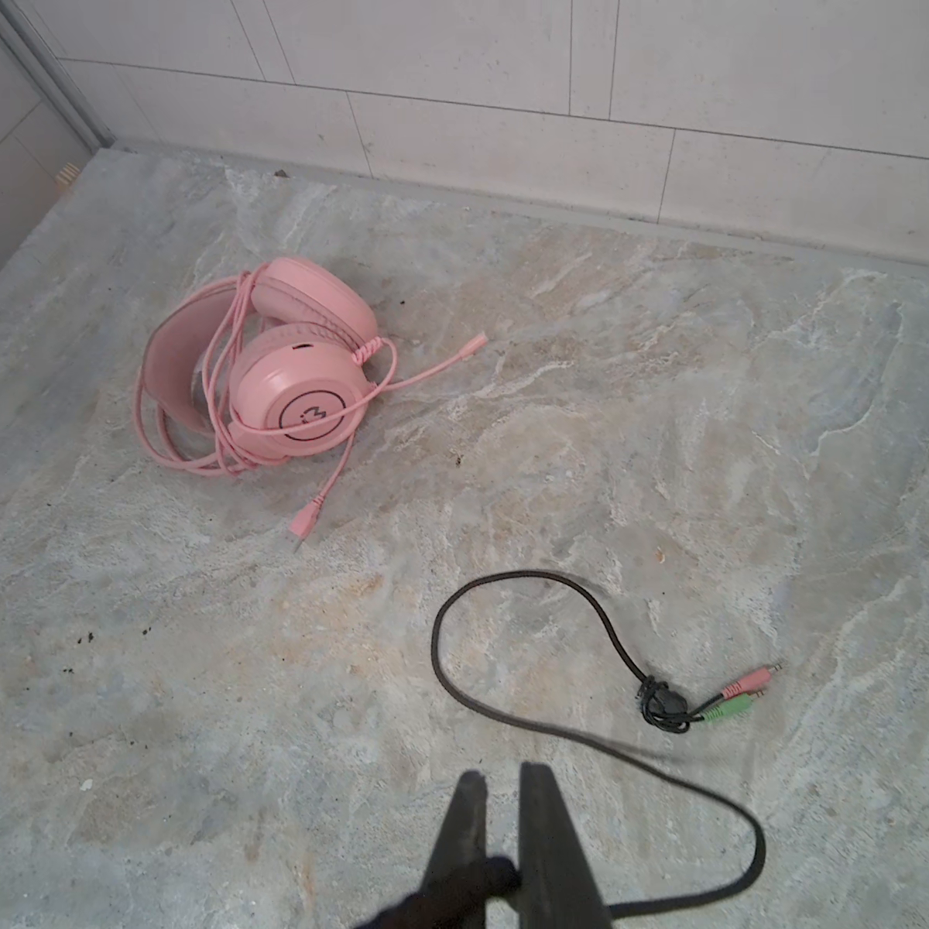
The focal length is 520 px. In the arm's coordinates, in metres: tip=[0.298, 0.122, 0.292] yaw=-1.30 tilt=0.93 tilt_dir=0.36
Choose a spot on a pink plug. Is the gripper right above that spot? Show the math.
Pink plug: at (749, 682)
Spot straight below the gripper: (545, 781)
Offset right in the picture ≈ 0.140 m
Offset up in the picture ≈ 0.055 m
Picture right, in the arm's axes = (cos(yaw), sin(yaw)) = (cos(-1.30), sin(-1.30)) = (0.267, -0.964)
Picture up, in the arm's axes = (-sin(yaw), cos(yaw)) = (0.964, 0.267)
Move = offset right × picture right + offset up × picture up = 0.140 × (0.267, -0.964) + 0.055 × (0.964, 0.267) = (0.090, -0.120) m
Target = tip + move = (0.298, 0.122) + (0.090, -0.120) = (0.388, 0.002) m
Length of the move = √(0.090² + (-0.120)²) = 0.150 m
Lined up (within 0.02 m)? 0.150 ≥ 0.02, so no
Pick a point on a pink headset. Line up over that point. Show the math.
Pink headset: at (285, 389)
Spot straight below the gripper: (545, 781)
Offset right in the picture ≈ -0.173 m
Offset up in the picture ≈ 0.235 m
Picture right, in the arm's axes = (cos(yaw), sin(yaw)) = (cos(-1.30), sin(-1.30)) = (0.267, -0.964)
Picture up, in the arm's axes = (-sin(yaw), cos(yaw)) = (0.964, 0.267)
Move = offset right × picture right + offset up × picture up = -0.173 × (0.267, -0.964) + 0.235 × (0.964, 0.267) = (0.180, 0.230) m
Target = tip + move = (0.298, 0.122) + (0.180, 0.230) = (0.478, 0.352) m
Length of the move = √(0.180² + 0.230²) = 0.292 m
Lined up to begin with (within 0.02 m)? 0.292 ≥ 0.02, so no
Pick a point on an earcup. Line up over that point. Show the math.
Earcup: at (295, 295)
Spot straight below the gripper: (545, 781)
Offset right in the picture ≈ -0.174 m
Offset up in the picture ≈ 0.310 m
Picture right, in the arm's axes = (cos(yaw), sin(yaw)) = (cos(-1.30), sin(-1.30)) = (0.267, -0.964)
Picture up, in the arm's axes = (-sin(yaw), cos(yaw)) = (0.964, 0.267)
Move = offset right × picture right + offset up × picture up = -0.174 × (0.267, -0.964) + 0.310 × (0.964, 0.267) = (0.252, 0.251) m
Target = tip + move = (0.298, 0.122) + (0.252, 0.251) = (0.550, 0.373) m
Length of the move = √(0.252² + 0.251²) = 0.356 m
Lined up to begin with (within 0.02 m)? 0.356 ≥ 0.02, so no
